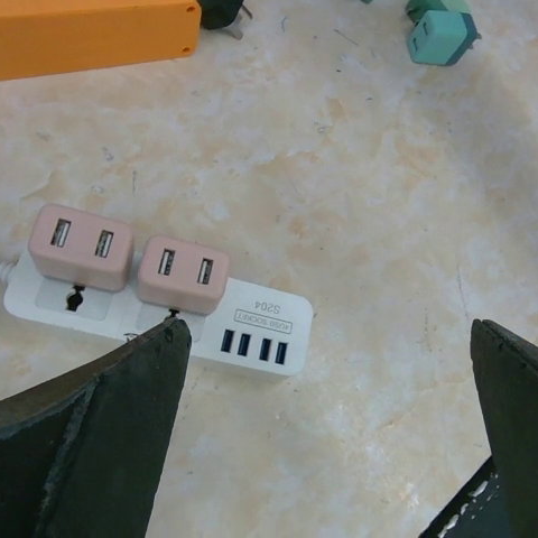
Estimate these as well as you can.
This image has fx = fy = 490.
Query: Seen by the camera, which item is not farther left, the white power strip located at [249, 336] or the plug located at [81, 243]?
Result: The white power strip
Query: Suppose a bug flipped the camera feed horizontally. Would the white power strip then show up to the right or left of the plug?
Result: Left
